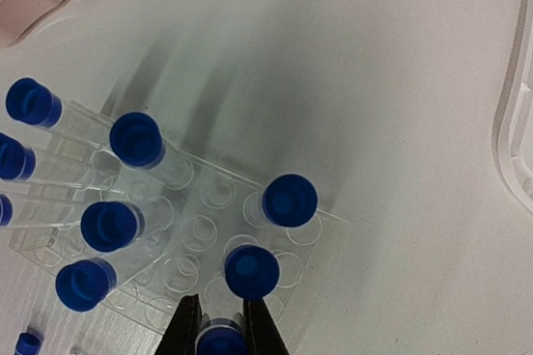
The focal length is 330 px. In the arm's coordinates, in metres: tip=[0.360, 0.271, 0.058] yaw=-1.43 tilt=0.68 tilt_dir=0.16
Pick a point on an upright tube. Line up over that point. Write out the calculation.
Upright tube: pixel (222, 350)
Spot straight below the gripper: (219, 309)
Offset right in the picture ≈ 0.002 m
Offset up in the picture ≈ -0.001 m
Picture right, in the arm's axes = (cos(yaw), sin(yaw)) = (cos(-1.43), sin(-1.43)) = (0.140, -0.990)
Picture up, in the arm's axes = (-sin(yaw), cos(yaw)) = (0.990, 0.140)
Move = offset right × picture right + offset up × picture up = 0.002 × (0.140, -0.990) + (-0.001) × (0.990, 0.140) = (-0.001, -0.002) m
Goal = tip + move = (0.360, 0.271) + (-0.001, -0.002) = (0.359, 0.269) m
Length of the move = √((-0.001)² + (-0.002)²) = 0.002 m
Lined up before the move (within 0.02 m)? 0.002 < 0.02, so yes
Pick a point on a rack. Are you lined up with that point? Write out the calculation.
Rack: pixel (214, 193)
Spot straight below the gripper: (219, 309)
Offset right in the picture ≈ -0.003 m
Offset up in the picture ≈ 0.041 m
Picture right, in the arm's axes = (cos(yaw), sin(yaw)) = (cos(-1.43), sin(-1.43)) = (0.140, -0.990)
Picture up, in the arm's axes = (-sin(yaw), cos(yaw)) = (0.990, 0.140)
Move = offset right × picture right + offset up × picture up = -0.003 × (0.140, -0.990) + 0.041 × (0.990, 0.140) = (0.040, 0.009) m
Goal = tip + move = (0.360, 0.271) + (0.040, 0.009) = (0.400, 0.280) m
Length of the move = √(0.040² + 0.009²) = 0.041 m
Lined up (within 0.02 m)? 0.041 ≥ 0.02, so no
